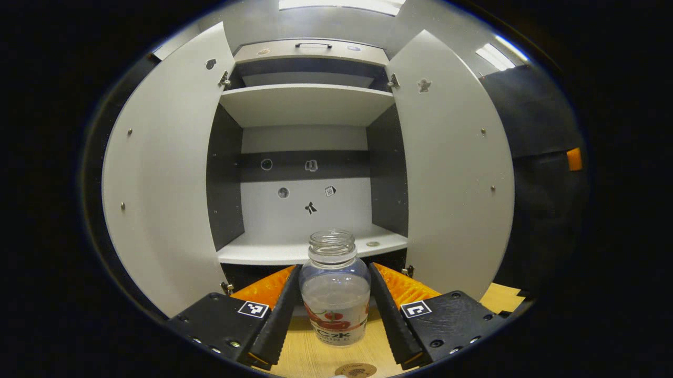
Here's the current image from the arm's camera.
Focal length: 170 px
Input: Range to pixel (275, 88)? (in inches) Tell me briefly.
Output: It's roughly 12.0 inches from the lens.
Input: How far off is pixel (294, 198) from whoever took this picture? (in inches) Tell me briefly.
Output: Maybe 20.8 inches.
Input: Checking: how far is the bottle at (335, 294) from pixel (303, 123)? (in inches) Tell me briefly.
Output: Looks like 22.5 inches.
Input: Pixel (294, 198) and pixel (232, 111): distance? (in inches) Tell me briefly.
Output: It comes to 14.5 inches.
Input: Which has the larger depth value, pixel (405, 289) or pixel (303, 123)? Tell me briefly.
Output: pixel (303, 123)
Input: So how far is pixel (275, 88) from pixel (255, 80)? (in inches) Tell me briefly.
Output: Best guess: 8.4 inches.
